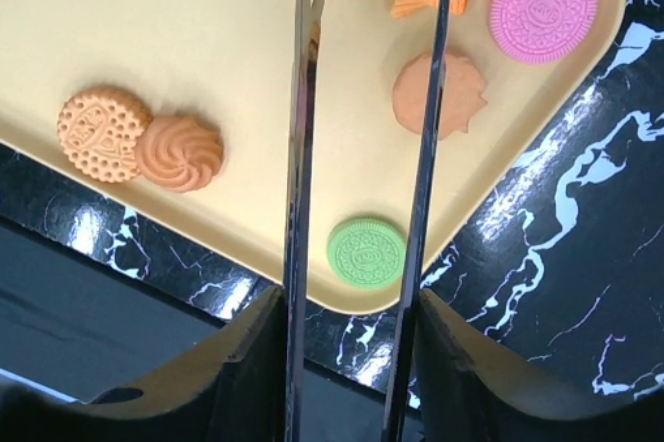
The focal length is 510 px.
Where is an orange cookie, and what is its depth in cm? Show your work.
Position in the image: (103, 121)
Endpoints: (57, 123), (136, 141)
Apparent size = √((136 − 57)² + (141 − 123)²) = 81 px
Actual size ≈ 3.9 cm
Distance = focal length × actual size ÷ apparent size = 510 × 3.9 ÷ 81 = 24.6 cm
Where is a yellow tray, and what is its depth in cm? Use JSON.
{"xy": [170, 8], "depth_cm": 23.1}
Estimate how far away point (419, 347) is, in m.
0.13
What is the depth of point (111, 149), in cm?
25.6
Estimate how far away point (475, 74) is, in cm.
22.4
